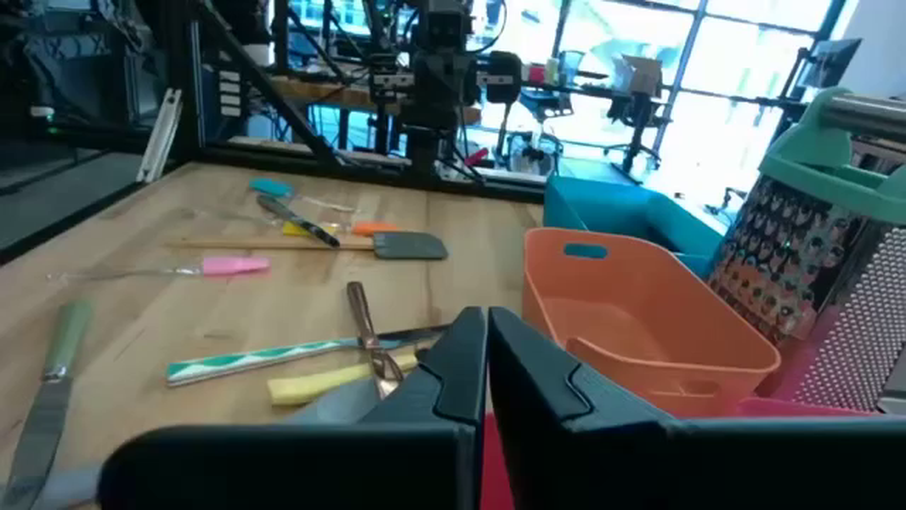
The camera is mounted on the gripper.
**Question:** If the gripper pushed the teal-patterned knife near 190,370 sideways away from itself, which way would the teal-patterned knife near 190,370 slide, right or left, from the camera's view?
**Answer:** left

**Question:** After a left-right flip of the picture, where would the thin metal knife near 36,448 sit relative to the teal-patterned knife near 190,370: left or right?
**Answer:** right

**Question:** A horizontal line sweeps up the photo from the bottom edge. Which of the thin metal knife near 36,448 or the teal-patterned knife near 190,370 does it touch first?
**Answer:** the thin metal knife

